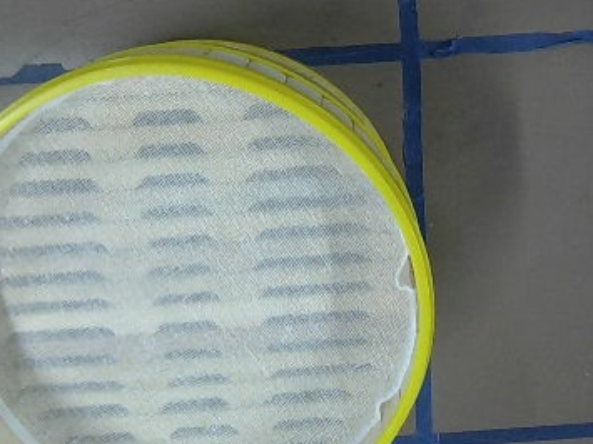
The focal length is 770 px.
The surface at 224,176 and the surface at 288,222 sit about four centimetres from each other.
The camera is separated from the surface at 221,159 by thirty-five centimetres.
When the surface at 508,381 and the surface at 288,222 are compared by camera distance, the farther is the surface at 508,381.
